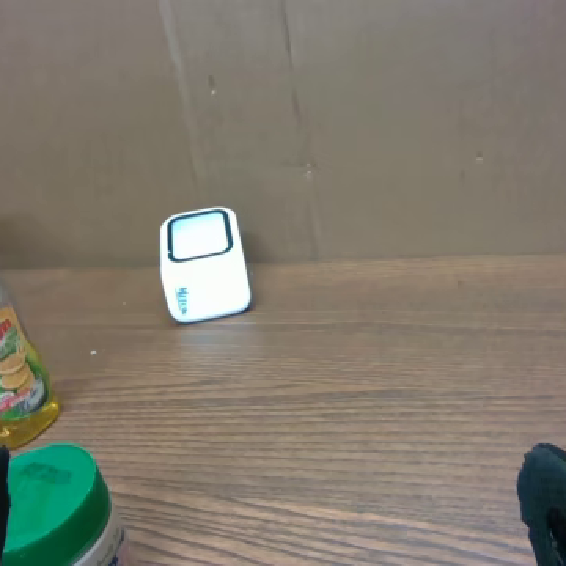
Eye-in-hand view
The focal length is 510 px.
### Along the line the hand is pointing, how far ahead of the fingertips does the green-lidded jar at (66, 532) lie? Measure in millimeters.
86 millimetres

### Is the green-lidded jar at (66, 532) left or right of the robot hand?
Left

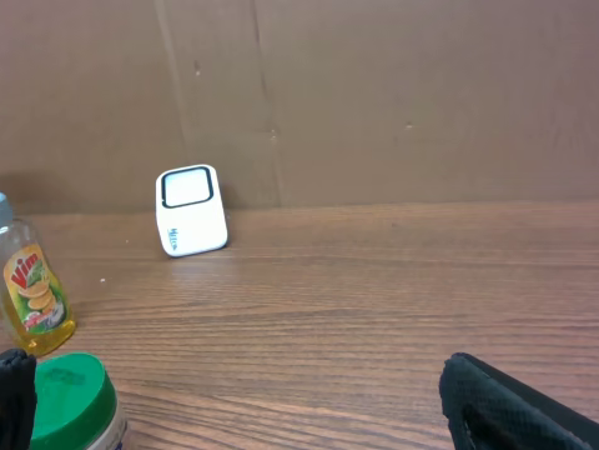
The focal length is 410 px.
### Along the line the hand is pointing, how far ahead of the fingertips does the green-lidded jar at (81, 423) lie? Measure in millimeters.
86 millimetres

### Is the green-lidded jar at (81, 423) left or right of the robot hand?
Left

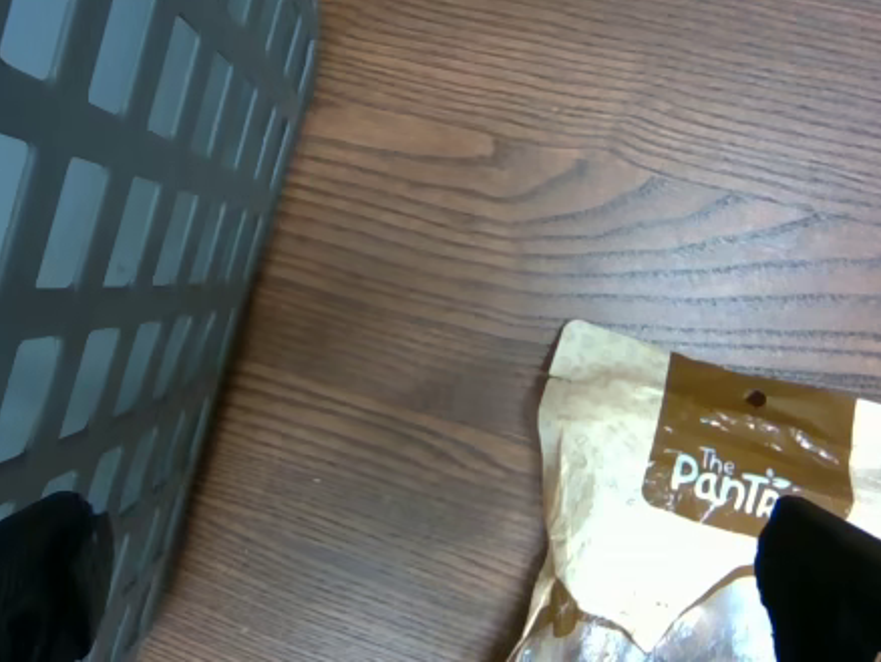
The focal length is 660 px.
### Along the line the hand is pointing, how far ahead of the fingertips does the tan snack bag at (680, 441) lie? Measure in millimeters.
122 millimetres

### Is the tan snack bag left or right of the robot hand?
Right

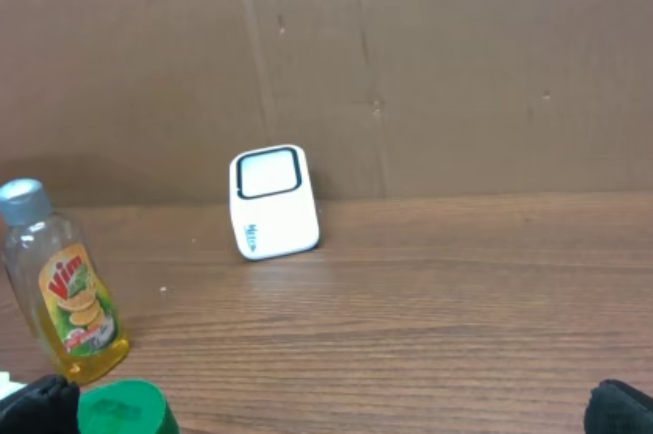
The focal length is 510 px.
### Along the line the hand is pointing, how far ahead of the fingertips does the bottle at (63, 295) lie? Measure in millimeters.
248 millimetres

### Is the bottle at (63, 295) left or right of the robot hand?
Left

